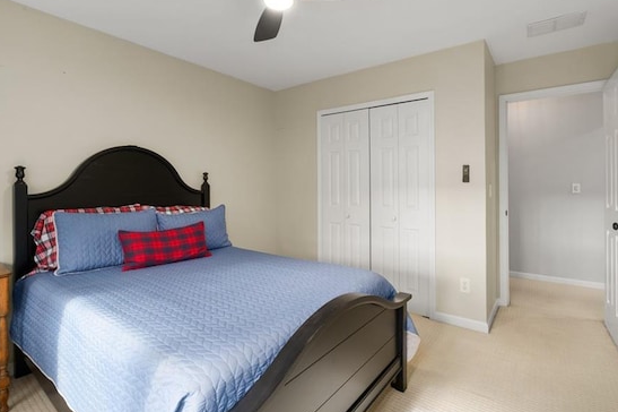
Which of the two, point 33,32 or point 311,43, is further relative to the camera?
point 311,43

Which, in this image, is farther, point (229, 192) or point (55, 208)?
point (229, 192)

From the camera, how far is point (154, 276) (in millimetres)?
1984

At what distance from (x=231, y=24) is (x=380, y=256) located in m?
2.48

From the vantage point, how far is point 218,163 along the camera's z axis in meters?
3.56

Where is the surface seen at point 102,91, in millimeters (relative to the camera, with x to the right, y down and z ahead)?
(-1609, -893, 2636)

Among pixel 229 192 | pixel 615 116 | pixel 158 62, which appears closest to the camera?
pixel 615 116

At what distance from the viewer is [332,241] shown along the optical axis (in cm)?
382

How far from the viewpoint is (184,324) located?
131 centimetres

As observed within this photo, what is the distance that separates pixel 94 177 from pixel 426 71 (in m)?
2.93

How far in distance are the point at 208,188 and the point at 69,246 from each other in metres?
1.43

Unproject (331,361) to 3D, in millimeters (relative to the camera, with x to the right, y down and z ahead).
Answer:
(97, 662, 1432)

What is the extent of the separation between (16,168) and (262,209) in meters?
2.34

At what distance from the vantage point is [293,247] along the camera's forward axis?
4162 mm

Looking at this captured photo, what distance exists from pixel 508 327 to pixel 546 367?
68cm

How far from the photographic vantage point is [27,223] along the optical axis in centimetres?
224

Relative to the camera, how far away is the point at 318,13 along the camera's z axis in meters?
2.36

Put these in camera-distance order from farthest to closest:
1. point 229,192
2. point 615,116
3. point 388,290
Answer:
point 229,192 > point 615,116 > point 388,290

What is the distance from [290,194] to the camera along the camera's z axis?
4.16 meters

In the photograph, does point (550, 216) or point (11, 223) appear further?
point (550, 216)

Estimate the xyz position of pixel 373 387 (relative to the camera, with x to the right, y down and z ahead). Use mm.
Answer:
(335, 942, 1744)

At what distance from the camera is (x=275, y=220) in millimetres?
4281

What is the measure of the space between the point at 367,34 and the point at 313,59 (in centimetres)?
67
